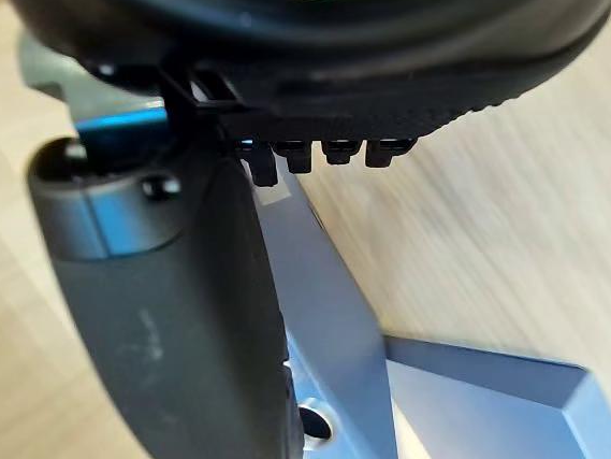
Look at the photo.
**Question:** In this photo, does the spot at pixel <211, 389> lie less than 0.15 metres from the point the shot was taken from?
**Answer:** Yes.

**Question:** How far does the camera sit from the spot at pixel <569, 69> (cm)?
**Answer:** 10.1 centimetres.

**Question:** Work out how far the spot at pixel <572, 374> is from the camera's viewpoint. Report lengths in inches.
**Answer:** 6.4 inches.

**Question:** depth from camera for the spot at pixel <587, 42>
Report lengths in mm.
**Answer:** 51 millimetres.

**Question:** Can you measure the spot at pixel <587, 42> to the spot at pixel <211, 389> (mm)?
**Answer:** 89 millimetres.

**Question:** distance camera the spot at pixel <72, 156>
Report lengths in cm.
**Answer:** 5.2 centimetres.

